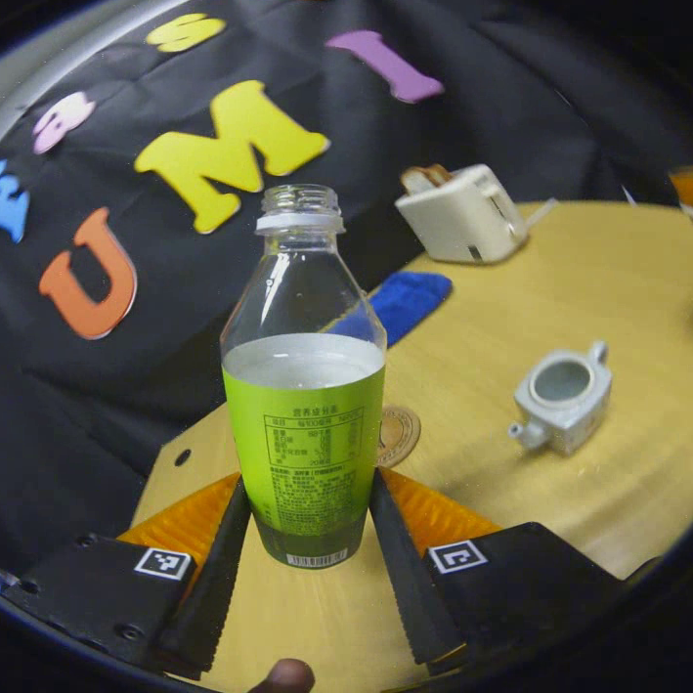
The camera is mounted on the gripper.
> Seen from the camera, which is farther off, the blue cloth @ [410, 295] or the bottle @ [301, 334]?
From the camera's viewpoint, the farther of the blue cloth @ [410, 295] and the bottle @ [301, 334] is the blue cloth.
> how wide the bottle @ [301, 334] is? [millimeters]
The width across the bottle @ [301, 334] works out to 50 millimeters.
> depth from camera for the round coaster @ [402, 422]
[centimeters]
The estimated depth of the round coaster @ [402, 422] from the camera is 28.8 centimeters.
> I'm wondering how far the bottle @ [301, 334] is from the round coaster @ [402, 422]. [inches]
The Euclidean distance from the round coaster @ [402, 422] to the bottle @ [301, 334] measures 9.4 inches.
